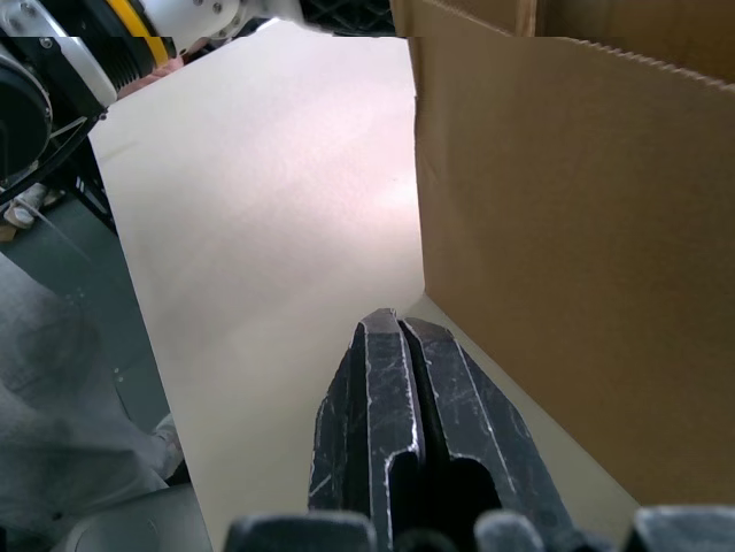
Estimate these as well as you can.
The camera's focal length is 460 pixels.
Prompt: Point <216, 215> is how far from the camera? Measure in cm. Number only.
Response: 33.9

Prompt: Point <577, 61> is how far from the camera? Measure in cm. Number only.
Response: 9.5

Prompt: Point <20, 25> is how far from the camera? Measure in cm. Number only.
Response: 20.4

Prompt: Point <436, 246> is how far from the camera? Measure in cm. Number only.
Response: 20.7

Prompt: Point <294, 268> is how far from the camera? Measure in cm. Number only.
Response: 28.5

